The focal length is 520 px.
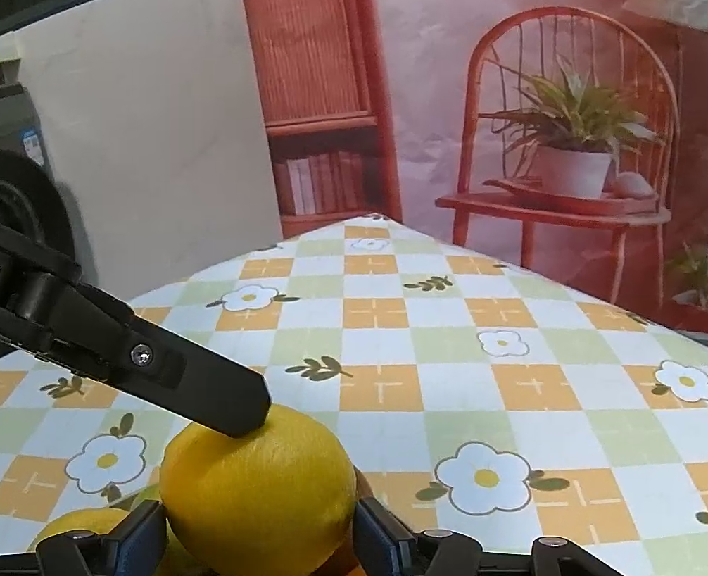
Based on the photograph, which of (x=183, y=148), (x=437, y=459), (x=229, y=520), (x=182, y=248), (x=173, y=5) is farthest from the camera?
(x=182, y=248)

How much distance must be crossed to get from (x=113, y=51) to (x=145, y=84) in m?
0.123

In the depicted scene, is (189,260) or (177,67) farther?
(189,260)

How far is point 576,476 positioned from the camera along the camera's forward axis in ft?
0.876

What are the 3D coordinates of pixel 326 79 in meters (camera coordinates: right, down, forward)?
(-0.032, -0.343, 0.813)

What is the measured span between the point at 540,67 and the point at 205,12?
2.349 ft

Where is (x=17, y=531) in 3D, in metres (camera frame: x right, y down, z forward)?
(-0.192, 0.136, 0.232)

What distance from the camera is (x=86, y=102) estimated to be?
1124mm

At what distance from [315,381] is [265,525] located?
25.2 cm

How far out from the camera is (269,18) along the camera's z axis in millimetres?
773

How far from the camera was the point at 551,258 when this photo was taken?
0.921 m

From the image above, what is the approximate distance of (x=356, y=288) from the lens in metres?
0.499

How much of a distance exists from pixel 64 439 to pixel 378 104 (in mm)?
701

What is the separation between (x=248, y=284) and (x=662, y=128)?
2.563ft

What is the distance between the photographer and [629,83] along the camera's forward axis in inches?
30.46

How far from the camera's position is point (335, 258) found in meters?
0.573

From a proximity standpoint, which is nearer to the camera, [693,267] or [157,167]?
[693,267]

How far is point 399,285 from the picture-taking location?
19.75 inches

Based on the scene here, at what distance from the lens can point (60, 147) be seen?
116.9 centimetres

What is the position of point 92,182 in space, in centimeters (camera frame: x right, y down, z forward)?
(-64.8, -29.4, 120.9)

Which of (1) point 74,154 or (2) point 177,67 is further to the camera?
(1) point 74,154

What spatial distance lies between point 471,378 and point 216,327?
0.221 metres

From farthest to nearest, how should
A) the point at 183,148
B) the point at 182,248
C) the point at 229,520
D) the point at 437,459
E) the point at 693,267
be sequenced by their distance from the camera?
1. the point at 182,248
2. the point at 183,148
3. the point at 693,267
4. the point at 437,459
5. the point at 229,520
